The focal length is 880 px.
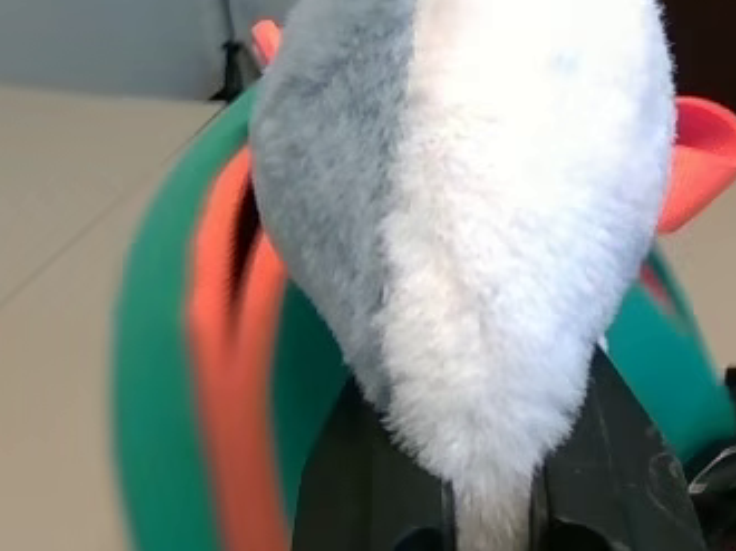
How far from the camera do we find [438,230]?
0.085 metres

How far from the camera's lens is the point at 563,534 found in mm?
78

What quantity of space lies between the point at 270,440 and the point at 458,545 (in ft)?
0.306

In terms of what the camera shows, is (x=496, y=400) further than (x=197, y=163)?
No

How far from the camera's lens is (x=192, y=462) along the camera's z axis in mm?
180

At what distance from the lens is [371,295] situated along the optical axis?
0.289ft

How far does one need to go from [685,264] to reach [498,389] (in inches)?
22.07

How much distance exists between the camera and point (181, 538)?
0.599 ft

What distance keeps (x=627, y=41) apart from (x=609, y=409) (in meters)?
0.038

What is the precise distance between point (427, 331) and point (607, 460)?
22 mm

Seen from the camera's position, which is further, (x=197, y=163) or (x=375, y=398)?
(x=197, y=163)

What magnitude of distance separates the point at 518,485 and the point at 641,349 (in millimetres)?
123

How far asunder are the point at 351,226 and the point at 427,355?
0.050 ft

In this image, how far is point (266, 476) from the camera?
0.569 ft

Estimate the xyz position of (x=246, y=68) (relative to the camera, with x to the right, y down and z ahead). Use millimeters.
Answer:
(-365, -631, 2708)

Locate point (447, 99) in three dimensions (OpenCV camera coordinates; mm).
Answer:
(8, -17, 84)

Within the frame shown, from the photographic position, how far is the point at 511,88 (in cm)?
8.4

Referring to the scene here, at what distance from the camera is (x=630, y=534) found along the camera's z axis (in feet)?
0.247

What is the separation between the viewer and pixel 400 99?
8.6cm

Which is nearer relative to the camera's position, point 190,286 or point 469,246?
point 469,246

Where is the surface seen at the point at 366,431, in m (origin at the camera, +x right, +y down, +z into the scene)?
(0.000, 0.016, 0.090)
